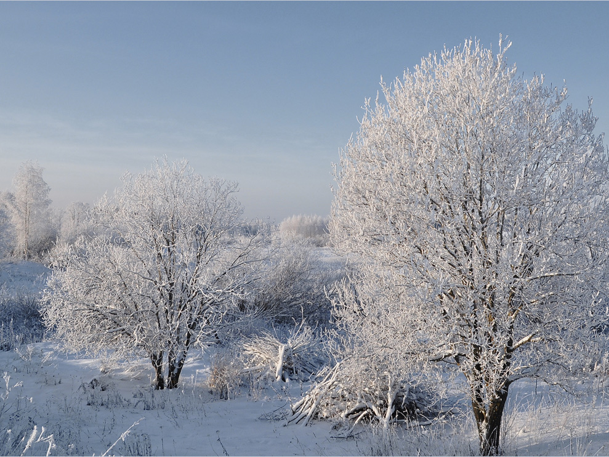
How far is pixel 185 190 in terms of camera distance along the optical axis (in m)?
7.52

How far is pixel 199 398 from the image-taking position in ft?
24.3

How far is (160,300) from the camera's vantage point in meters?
7.33

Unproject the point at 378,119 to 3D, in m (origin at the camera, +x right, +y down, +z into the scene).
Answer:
(0.90, -1.32, 5.12)

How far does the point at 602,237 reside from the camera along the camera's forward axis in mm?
4101

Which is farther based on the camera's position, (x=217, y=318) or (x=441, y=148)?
(x=217, y=318)

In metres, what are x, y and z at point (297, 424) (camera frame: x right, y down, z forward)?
(-0.11, 2.97, 6.43)

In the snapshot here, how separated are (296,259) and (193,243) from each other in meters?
7.52

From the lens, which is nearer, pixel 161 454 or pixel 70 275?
pixel 161 454

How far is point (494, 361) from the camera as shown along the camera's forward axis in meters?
4.48

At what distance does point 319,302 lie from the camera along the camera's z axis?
14.7 m

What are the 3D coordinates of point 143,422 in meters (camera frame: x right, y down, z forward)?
(-2.37, 2.85, 6.27)

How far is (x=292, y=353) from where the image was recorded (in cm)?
912

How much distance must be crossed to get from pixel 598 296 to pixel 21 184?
32.7 meters

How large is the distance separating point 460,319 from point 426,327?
14.8 inches

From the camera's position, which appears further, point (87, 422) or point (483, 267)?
point (87, 422)

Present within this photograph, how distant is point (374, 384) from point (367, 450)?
1033 millimetres

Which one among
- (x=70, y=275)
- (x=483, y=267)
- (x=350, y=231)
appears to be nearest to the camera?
(x=483, y=267)

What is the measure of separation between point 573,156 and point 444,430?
4.12 m

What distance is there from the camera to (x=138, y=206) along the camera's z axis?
7.33 meters

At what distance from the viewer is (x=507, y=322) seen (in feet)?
13.9

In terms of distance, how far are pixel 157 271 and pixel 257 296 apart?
5569 mm

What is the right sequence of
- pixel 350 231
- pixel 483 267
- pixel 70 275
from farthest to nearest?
pixel 70 275 > pixel 350 231 > pixel 483 267
